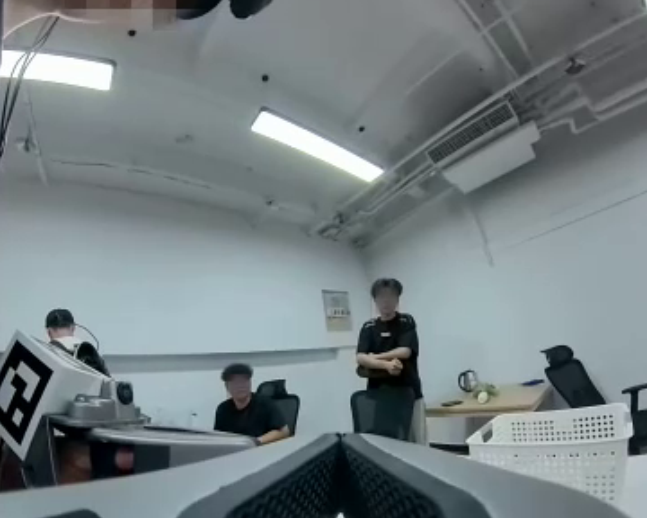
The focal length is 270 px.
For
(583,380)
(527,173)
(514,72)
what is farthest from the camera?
(527,173)

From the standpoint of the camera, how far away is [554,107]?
183.4cm

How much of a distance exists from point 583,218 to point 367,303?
2.885 meters

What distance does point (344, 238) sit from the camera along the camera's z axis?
4.190m

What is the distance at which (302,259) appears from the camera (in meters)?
3.564

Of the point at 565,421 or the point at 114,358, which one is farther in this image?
the point at 114,358

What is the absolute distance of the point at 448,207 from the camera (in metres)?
3.197

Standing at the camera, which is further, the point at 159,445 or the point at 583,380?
the point at 583,380

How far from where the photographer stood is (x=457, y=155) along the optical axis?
2379mm

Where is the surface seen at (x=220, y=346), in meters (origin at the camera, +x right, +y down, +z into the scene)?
(-1.034, 0.840, 2.531)

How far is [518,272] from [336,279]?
7.442 feet

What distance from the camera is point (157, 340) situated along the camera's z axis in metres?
2.224

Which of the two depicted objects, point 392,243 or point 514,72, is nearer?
point 514,72

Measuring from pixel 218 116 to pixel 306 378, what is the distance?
285.0 cm

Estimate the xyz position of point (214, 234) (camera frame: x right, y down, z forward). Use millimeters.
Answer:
(-1215, -289, 2992)

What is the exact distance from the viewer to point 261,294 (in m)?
3.032

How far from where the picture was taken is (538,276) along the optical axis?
2240 millimetres

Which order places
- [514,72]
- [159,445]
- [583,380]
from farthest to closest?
[514,72] > [583,380] > [159,445]

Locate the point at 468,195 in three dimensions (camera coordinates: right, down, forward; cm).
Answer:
(170.1, -80.0, 300.9)

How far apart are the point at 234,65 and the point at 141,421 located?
8.289 feet

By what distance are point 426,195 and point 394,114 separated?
46.78 inches

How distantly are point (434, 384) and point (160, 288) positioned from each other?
3190mm

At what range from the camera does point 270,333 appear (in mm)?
2897
